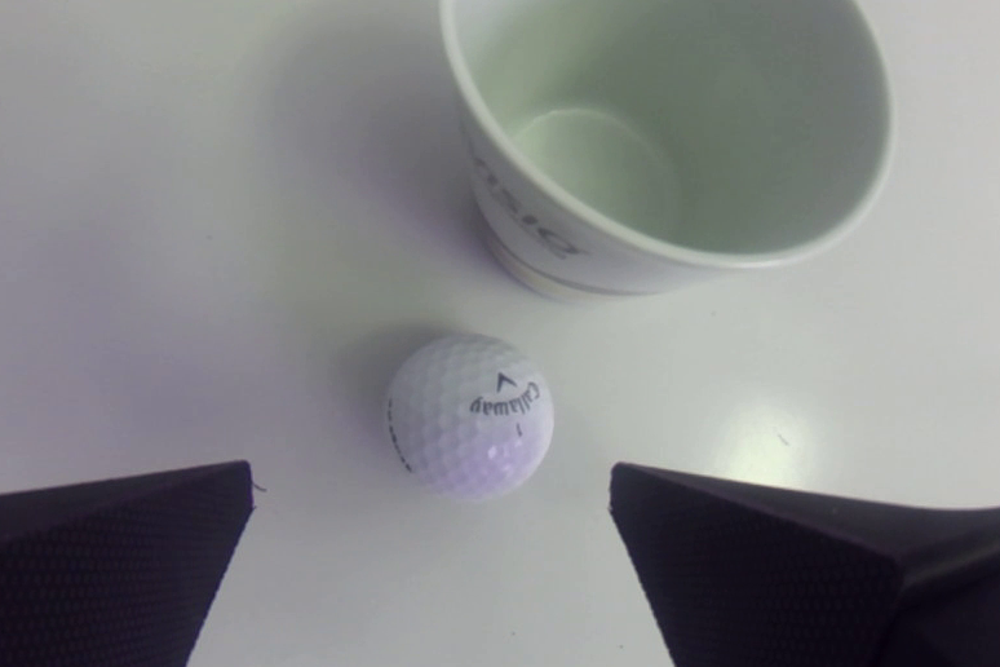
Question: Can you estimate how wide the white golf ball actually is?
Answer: 4.0 cm.

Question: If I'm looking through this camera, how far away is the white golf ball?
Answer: 13.1 cm.

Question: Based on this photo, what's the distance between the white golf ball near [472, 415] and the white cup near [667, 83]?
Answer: 10.2 cm.

